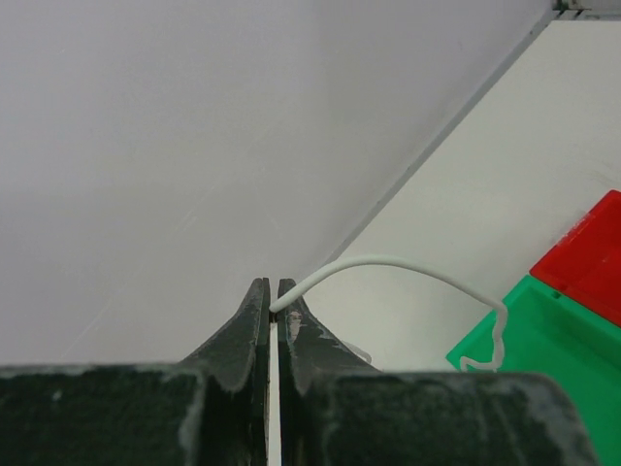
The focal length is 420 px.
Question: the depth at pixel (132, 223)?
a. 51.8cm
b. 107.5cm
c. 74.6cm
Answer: a

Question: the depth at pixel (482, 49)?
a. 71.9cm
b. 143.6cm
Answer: a

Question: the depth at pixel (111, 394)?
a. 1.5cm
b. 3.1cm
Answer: b

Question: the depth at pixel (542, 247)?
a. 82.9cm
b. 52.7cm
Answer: b

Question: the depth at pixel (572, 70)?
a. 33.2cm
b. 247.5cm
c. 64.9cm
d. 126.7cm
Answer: c

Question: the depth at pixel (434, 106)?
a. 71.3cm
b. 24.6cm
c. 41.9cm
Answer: a

